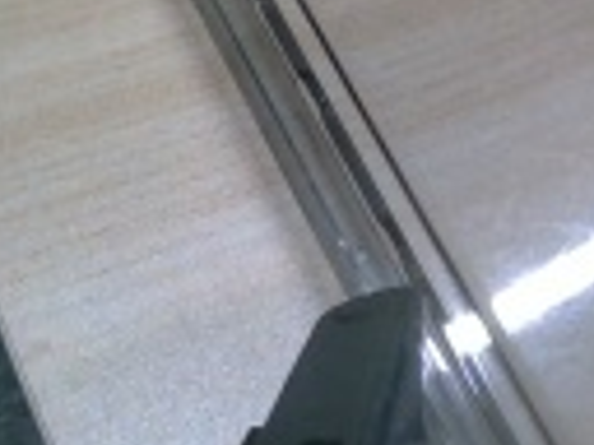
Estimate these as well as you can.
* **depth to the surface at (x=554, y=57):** 0.138 m
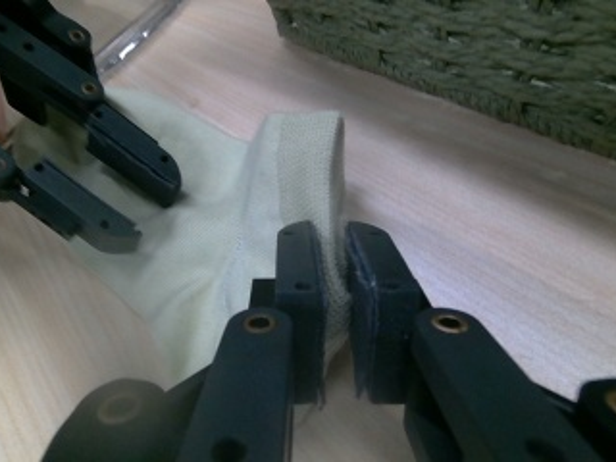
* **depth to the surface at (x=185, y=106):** 0.197 m
